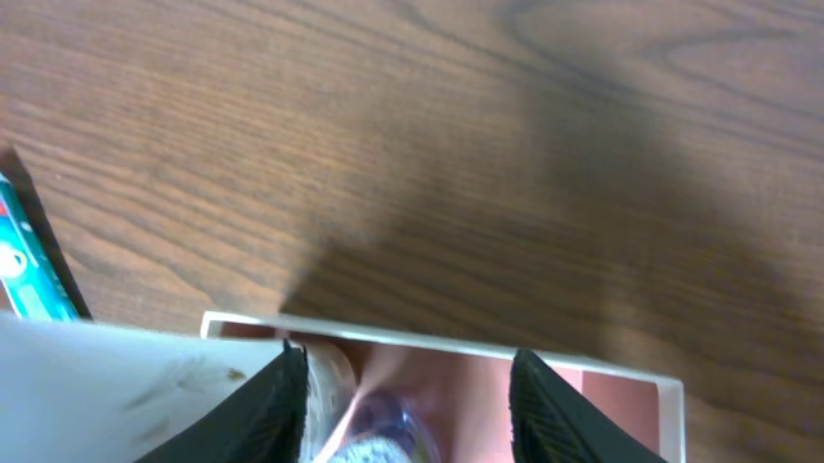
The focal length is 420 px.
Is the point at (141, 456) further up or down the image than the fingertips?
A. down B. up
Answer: A. down
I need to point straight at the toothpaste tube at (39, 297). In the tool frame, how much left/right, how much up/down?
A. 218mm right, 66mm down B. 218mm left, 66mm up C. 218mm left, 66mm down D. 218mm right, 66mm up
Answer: C. 218mm left, 66mm down
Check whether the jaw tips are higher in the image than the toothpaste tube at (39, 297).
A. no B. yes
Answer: A. no
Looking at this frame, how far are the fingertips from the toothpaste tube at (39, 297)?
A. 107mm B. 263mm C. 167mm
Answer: B. 263mm
